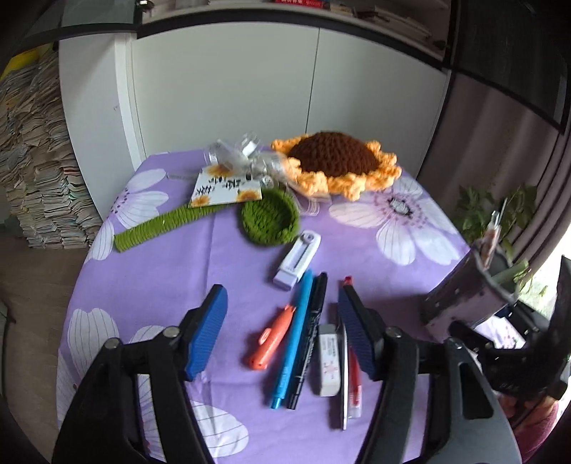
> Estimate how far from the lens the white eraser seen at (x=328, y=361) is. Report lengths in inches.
Estimated at 6.1 in.
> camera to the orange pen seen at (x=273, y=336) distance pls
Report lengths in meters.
About 0.166 m.
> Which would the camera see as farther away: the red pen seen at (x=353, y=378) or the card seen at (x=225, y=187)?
I'd go with the card.
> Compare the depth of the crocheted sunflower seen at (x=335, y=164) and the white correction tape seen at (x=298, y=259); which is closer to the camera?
Pretty sure it's the white correction tape.
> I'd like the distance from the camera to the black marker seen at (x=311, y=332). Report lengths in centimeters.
17.4 cm.
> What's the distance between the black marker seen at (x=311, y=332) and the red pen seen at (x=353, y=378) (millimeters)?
The distance is about 57 mm.
